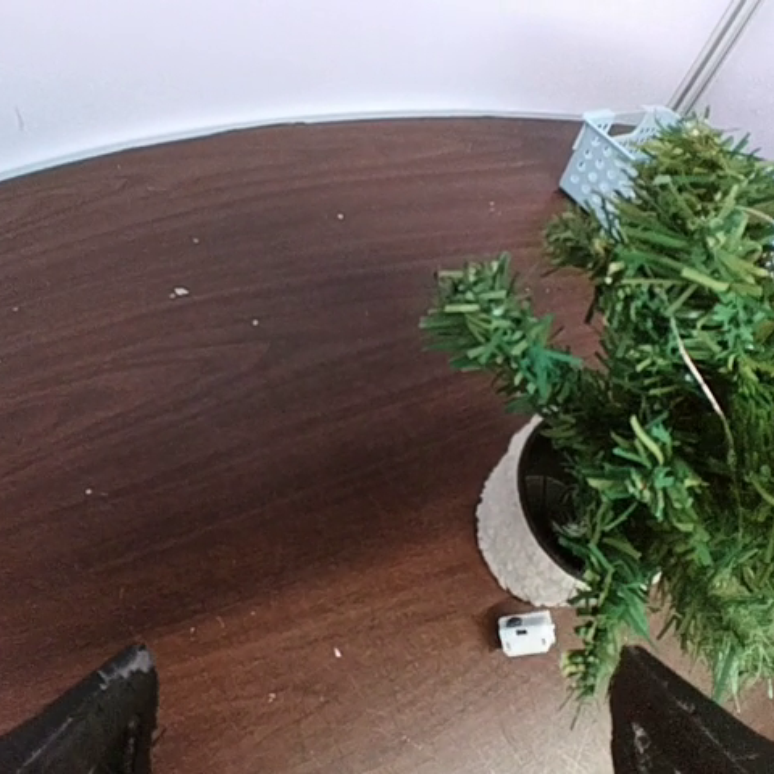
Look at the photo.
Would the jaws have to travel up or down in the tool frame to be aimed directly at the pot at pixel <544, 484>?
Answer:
down
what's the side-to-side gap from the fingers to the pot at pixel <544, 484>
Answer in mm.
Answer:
75 to the right
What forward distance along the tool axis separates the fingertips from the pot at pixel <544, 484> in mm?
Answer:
149
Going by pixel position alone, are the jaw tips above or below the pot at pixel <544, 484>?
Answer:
below
